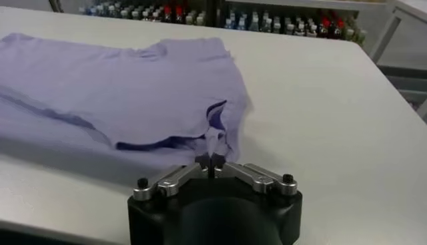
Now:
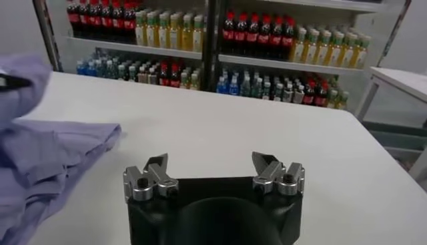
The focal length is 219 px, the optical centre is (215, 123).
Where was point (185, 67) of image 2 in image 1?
[190, 10]
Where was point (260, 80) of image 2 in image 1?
[269, 21]
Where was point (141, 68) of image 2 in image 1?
[144, 13]
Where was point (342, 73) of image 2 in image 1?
[362, 8]
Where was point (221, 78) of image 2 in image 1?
[227, 21]
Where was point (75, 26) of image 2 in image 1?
out of view
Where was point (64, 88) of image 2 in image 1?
[67, 27]
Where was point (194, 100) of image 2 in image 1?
[195, 35]
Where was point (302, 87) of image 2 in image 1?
[315, 27]
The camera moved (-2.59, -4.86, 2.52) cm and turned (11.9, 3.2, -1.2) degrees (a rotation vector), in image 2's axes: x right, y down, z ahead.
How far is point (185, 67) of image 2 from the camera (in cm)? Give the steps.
In image 1: (190, 10)
Lens distortion: small
With the camera's turn undone = (190, 10) rotated by (-11.9, -3.2, 1.2) degrees = (182, 62)
Parallax in y = 62 - 67 = -5 px, too small to triangulate
Estimated depth ~ 156.5 cm
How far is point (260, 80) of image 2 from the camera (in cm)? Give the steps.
In image 1: (269, 21)
Lens distortion: small
With the camera's turn undone = (269, 21) rotated by (-11.9, -3.2, 1.2) degrees = (254, 74)
Parallax in x = 254 - 260 = -6 px, too small to triangulate
Estimated depth ~ 142.3 cm
